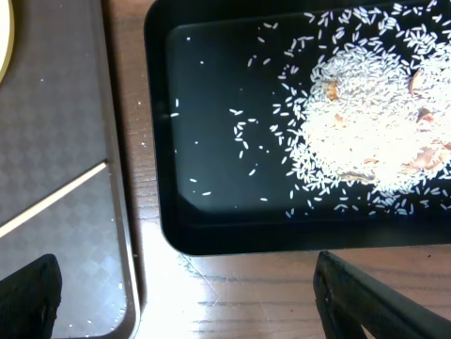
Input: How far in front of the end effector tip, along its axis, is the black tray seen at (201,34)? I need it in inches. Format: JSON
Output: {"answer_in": 7.7}
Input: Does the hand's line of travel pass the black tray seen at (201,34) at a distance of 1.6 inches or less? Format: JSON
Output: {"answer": false}
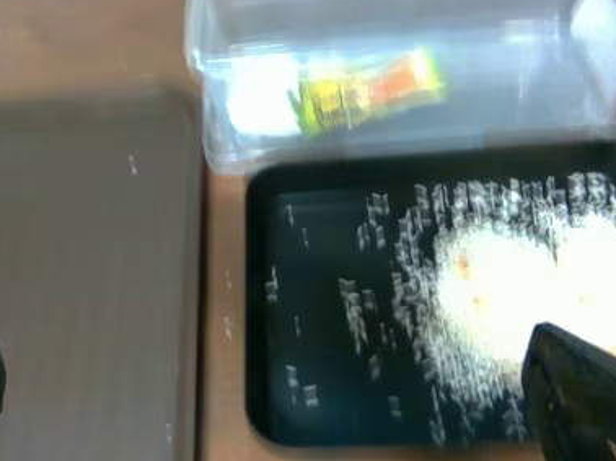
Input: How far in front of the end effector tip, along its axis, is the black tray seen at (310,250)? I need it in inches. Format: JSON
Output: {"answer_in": 9.6}
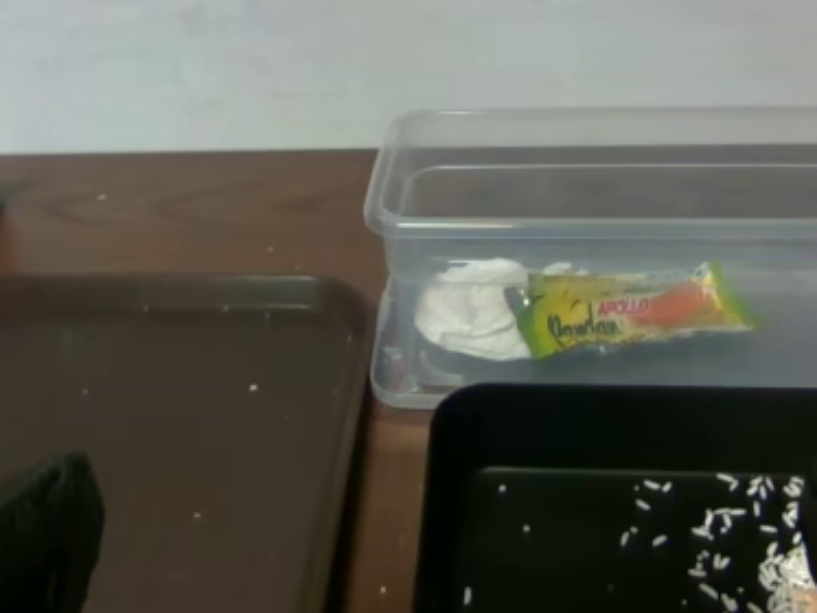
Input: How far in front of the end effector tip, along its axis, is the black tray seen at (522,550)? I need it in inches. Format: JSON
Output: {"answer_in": 5.1}
